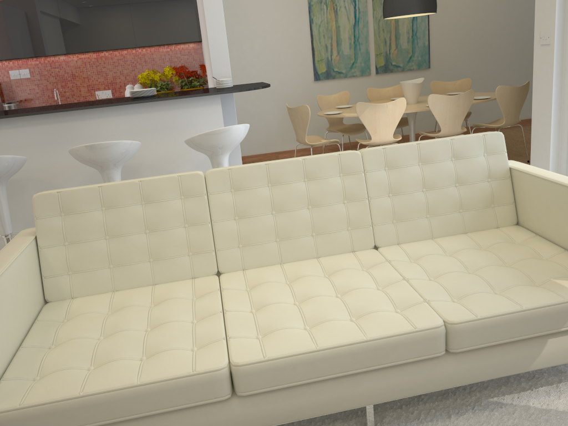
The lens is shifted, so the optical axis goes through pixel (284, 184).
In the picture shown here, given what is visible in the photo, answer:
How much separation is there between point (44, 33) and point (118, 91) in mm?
1087

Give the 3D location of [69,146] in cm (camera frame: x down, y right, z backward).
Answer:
(-27, -155, -355)

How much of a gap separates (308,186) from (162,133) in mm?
1643

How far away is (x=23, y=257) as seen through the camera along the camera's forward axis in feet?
6.76

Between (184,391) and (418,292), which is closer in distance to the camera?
(184,391)

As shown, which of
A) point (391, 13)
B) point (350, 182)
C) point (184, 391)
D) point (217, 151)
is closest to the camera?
point (184, 391)

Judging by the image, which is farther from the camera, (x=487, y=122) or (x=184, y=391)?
(x=487, y=122)

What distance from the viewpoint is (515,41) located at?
727 cm

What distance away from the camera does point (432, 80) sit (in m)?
7.19

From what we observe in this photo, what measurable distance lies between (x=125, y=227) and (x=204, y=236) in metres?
0.37

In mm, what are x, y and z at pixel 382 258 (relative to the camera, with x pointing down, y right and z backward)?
(352, 467, -2328)

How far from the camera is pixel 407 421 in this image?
190 centimetres

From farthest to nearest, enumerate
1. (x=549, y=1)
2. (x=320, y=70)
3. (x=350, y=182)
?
(x=320, y=70) → (x=549, y=1) → (x=350, y=182)

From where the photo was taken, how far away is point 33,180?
3.56 m

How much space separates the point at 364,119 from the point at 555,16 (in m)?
1.82

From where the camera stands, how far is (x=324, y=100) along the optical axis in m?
6.18

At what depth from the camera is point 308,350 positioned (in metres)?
1.68

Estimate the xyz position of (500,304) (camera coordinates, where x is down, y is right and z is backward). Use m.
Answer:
(0.45, 0.81, -1.84)

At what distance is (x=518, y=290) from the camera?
1.94 metres

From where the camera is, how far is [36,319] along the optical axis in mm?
2074

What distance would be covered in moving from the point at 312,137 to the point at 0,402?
4.50 meters

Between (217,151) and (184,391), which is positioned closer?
(184,391)

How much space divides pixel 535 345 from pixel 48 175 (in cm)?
324
